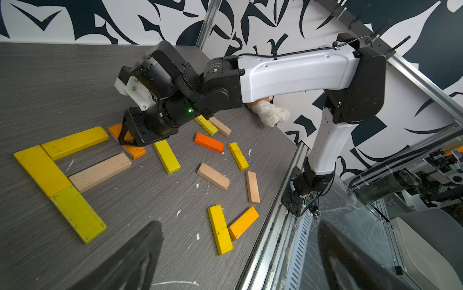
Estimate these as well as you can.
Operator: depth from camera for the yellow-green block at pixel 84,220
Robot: 249 mm
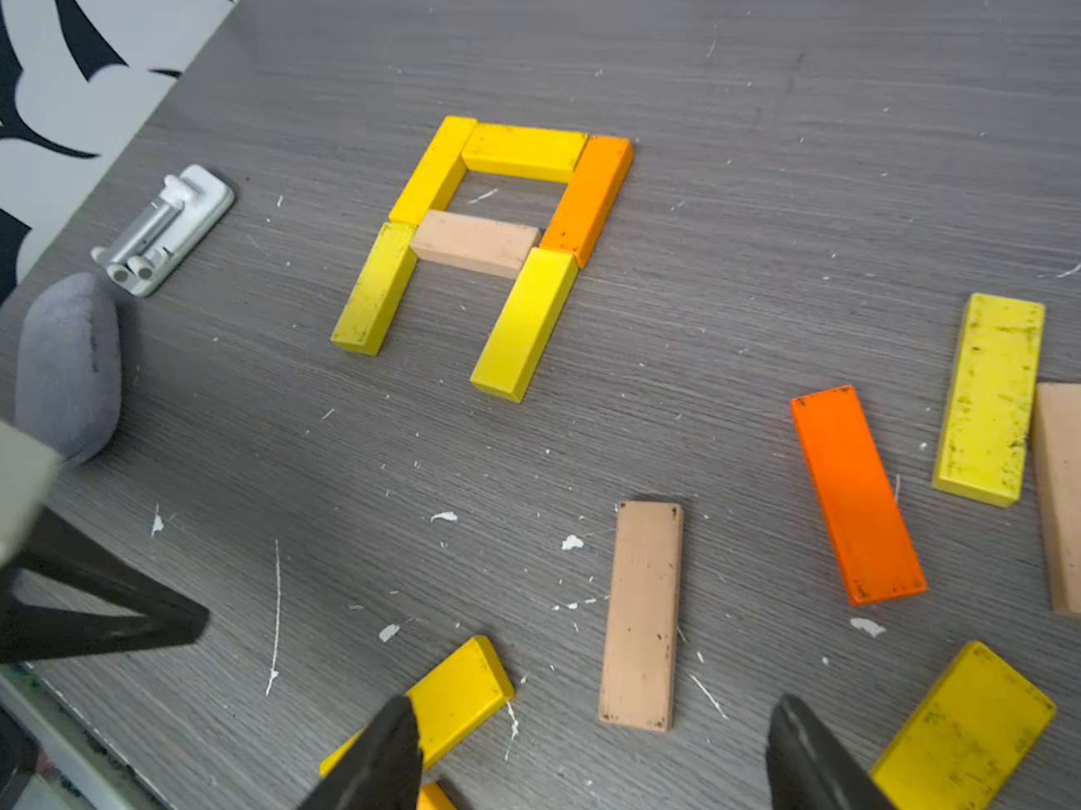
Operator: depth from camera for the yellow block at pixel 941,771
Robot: 200 mm
